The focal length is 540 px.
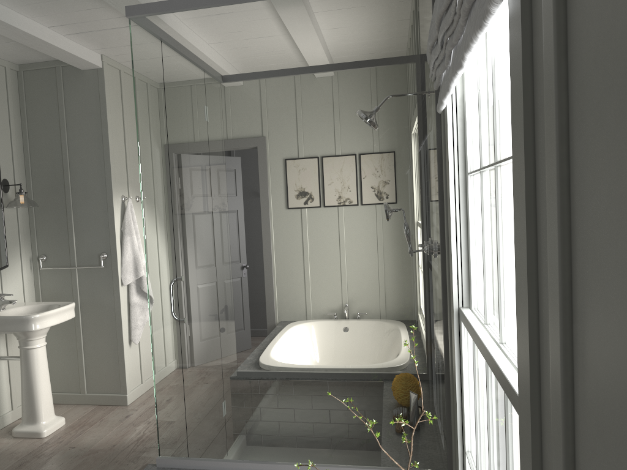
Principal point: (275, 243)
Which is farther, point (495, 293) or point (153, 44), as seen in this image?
point (153, 44)

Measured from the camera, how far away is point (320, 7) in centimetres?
202

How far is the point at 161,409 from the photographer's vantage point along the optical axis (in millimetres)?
2275

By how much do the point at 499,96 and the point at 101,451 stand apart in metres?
3.32

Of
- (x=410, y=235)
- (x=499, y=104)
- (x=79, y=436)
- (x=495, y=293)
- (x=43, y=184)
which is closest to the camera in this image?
(x=499, y=104)

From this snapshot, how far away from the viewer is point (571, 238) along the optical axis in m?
0.61

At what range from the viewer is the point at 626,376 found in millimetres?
478

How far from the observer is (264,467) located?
218cm

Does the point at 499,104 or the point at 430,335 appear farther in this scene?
the point at 430,335

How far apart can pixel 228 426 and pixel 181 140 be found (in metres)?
1.18

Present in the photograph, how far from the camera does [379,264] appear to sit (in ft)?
6.71

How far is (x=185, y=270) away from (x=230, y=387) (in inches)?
20.0

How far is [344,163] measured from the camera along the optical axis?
6.70 ft

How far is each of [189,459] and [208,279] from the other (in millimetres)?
762

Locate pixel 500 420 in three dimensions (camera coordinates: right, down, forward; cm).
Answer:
(48, 38, 115)

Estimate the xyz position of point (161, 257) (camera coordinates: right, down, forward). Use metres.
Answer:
(-0.47, 0.06, 2.23)

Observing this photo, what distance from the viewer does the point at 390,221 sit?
203 cm

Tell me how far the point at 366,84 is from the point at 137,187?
3106 mm

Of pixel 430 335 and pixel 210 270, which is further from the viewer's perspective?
pixel 210 270

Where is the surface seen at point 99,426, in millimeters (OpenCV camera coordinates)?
(-1289, 1341, 3956)

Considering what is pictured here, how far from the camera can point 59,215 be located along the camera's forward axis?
4378 mm

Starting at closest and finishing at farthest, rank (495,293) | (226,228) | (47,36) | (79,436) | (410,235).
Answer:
(495,293)
(410,235)
(226,228)
(47,36)
(79,436)

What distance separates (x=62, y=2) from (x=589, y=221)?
3.32 metres
